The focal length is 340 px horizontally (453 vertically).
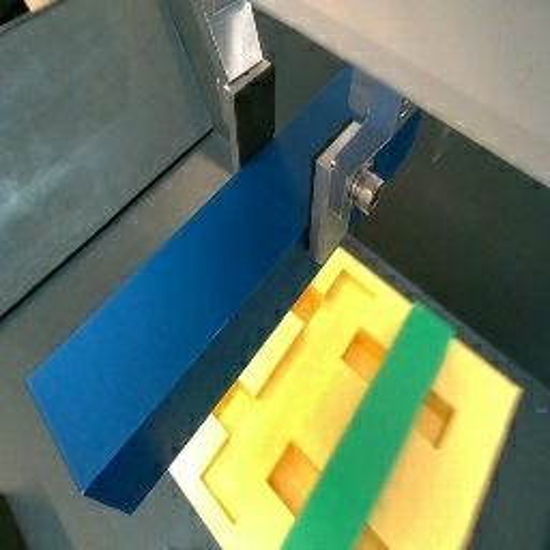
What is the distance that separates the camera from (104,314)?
0.119 meters

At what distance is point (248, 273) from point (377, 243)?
0.304 meters

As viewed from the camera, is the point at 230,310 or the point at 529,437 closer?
the point at 230,310

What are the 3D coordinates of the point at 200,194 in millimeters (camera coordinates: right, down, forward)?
(-97, -86, 477)

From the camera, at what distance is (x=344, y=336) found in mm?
322

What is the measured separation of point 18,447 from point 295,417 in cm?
27.9

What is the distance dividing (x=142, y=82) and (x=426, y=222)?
408 millimetres

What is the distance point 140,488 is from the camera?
0.397 ft

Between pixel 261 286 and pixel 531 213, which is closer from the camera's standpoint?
pixel 261 286

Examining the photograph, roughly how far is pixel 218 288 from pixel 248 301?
0.038ft

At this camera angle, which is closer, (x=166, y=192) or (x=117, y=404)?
(x=117, y=404)

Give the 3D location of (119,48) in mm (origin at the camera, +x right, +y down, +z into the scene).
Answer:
(-211, -240, 468)

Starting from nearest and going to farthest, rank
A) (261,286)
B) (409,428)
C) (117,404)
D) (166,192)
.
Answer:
(117,404) < (261,286) < (409,428) < (166,192)

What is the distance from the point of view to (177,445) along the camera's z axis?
0.127 metres

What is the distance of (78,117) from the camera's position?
44.2 centimetres

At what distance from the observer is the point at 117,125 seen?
0.465 m

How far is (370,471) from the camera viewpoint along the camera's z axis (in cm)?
23.4

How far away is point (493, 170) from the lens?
264 mm

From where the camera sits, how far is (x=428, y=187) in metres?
0.310

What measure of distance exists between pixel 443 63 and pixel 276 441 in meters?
0.259

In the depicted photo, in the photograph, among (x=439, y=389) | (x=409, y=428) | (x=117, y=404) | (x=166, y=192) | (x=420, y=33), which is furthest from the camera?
(x=166, y=192)

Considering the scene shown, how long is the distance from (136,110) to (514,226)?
467mm

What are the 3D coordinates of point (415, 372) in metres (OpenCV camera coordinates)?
(0.116, 0.058, 0.264)
